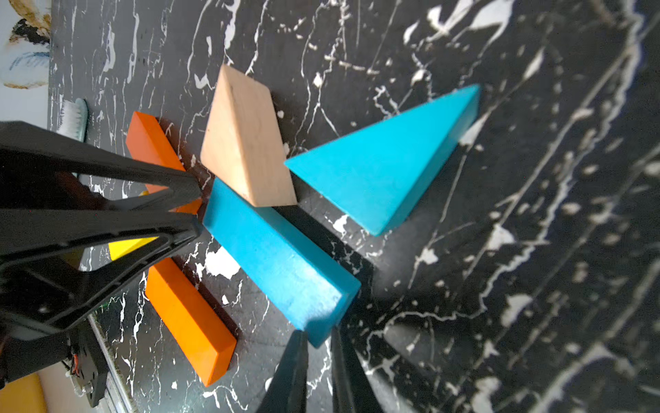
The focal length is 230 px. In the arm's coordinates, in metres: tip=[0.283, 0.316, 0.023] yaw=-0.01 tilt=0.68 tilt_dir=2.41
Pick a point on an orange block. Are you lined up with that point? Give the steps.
Orange block: at (207, 341)
Where the gripper would land if it went straight down: (336, 326)
Offset right in the image: about -0.078 m
Offset up in the image: about -0.024 m
Image right, in the arm's axes = (cos(yaw), sin(yaw)) = (cos(-0.01), sin(-0.01)) = (1.000, -0.010)
Image up, in the arm's axes = (-sin(yaw), cos(yaw)) = (0.010, 1.000)
Move = offset right * image right + offset up * image up = -0.078 * (1.000, -0.010) + (-0.024) * (0.010, 1.000) = (-0.078, -0.023) m
New position = tip + move = (0.283, 0.316) + (-0.078, -0.023) = (0.205, 0.293) m
Length of the move = sqrt((-0.078)^2 + (-0.023)^2) = 0.081 m
Lined up (within 0.02 m)? 0.081 >= 0.02, so no
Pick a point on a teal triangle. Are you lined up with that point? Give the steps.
Teal triangle: at (374, 169)
Where the gripper would land if it went straight down: (336, 326)
Offset right in the image: about 0.027 m
Offset up in the image: about 0.062 m
Image right, in the arm's axes = (cos(yaw), sin(yaw)) = (cos(-0.01), sin(-0.01)) = (1.000, -0.010)
Image up, in the arm's axes = (-sin(yaw), cos(yaw)) = (0.010, 1.000)
Move = offset right * image right + offset up * image up = 0.027 * (1.000, -0.010) + 0.062 * (0.010, 1.000) = (0.028, 0.062) m
New position = tip + move = (0.283, 0.316) + (0.028, 0.062) = (0.311, 0.378) m
Length of the move = sqrt(0.028^2 + 0.062^2) = 0.068 m
Lined up (within 0.02 m)? 0.068 >= 0.02, so no
